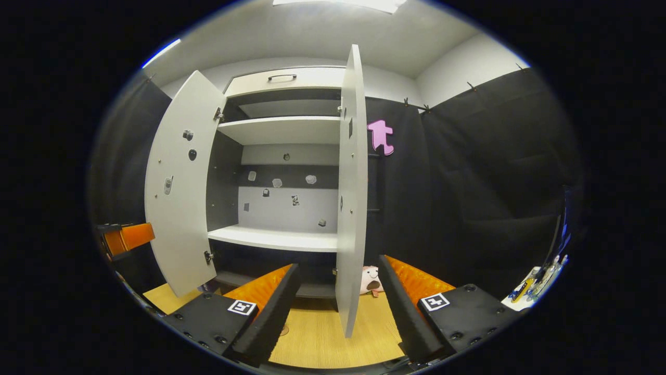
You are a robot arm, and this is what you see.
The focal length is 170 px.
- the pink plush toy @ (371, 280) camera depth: 67 cm
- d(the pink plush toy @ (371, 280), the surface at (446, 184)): 89 cm
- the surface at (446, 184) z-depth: 99 cm
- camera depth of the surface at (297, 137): 76 cm
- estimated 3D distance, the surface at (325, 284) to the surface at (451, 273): 91 cm
